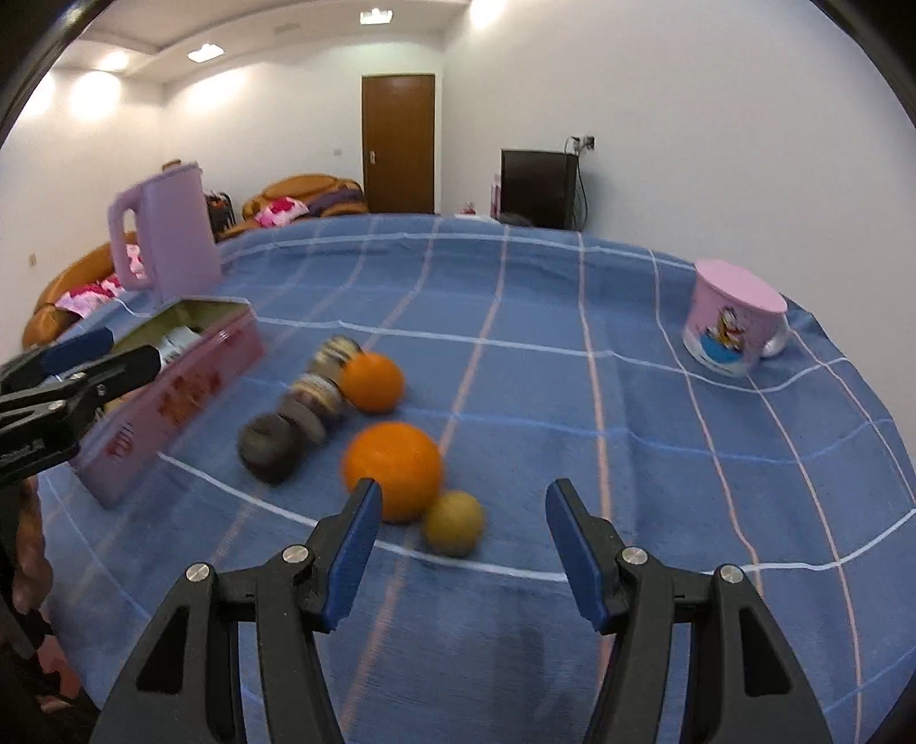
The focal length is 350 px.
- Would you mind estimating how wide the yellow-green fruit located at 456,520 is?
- about 2.4 centimetres
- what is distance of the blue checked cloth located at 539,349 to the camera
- about 27.6 centimetres
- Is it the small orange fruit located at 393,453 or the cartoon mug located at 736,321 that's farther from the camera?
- the cartoon mug
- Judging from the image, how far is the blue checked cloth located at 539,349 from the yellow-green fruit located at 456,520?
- about 17.6 centimetres
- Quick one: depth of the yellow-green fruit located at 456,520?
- about 13.6 centimetres
